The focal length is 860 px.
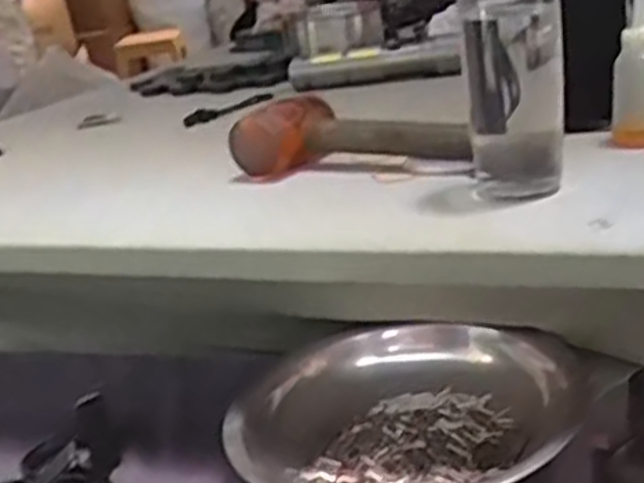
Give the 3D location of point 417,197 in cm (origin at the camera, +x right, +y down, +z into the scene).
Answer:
(7.2, -3.3, 64.9)

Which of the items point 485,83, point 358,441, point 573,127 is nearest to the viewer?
point 485,83

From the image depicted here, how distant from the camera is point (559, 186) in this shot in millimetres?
615

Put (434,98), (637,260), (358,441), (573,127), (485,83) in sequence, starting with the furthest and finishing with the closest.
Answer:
(434,98)
(573,127)
(358,441)
(485,83)
(637,260)

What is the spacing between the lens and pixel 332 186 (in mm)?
708

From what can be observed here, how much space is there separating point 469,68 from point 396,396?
27.6 cm

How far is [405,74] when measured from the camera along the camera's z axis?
43.05 inches

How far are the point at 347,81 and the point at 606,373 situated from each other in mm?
529

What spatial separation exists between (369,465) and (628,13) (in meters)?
0.417

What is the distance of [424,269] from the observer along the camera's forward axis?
55.1 cm

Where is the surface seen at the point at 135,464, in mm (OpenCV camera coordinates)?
(-146, 176, 681)

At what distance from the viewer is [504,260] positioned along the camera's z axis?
525 mm

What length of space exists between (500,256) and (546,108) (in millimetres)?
154

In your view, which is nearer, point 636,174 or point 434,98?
point 636,174

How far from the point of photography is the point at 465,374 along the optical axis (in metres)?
0.682

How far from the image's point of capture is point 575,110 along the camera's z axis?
0.717m

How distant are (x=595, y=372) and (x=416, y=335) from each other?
158 mm

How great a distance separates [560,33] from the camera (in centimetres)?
57.6

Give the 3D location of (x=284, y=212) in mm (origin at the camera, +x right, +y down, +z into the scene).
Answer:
(-28, -21, 661)

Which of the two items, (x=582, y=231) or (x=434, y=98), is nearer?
(x=582, y=231)

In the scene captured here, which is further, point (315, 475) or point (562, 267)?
point (315, 475)

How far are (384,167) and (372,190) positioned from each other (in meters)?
0.056

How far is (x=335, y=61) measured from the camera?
3.516ft
